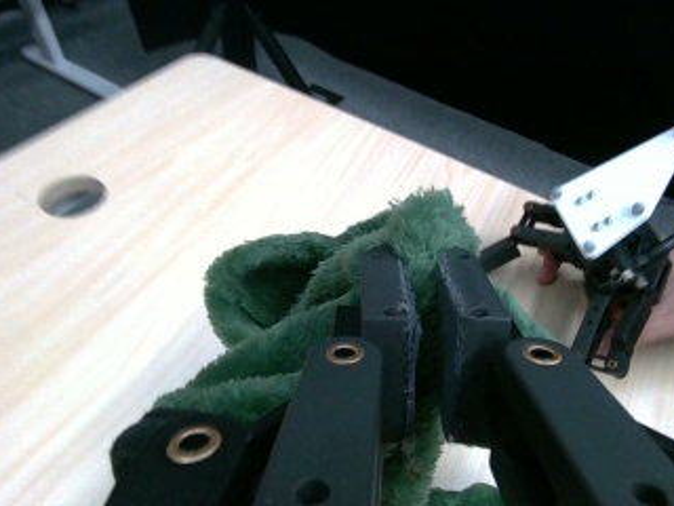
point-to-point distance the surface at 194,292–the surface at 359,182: 18.3 centimetres.
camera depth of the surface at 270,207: 41.1 centimetres.
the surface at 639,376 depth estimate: 32.8 centimetres.
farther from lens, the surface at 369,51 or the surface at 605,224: The surface at 369,51.
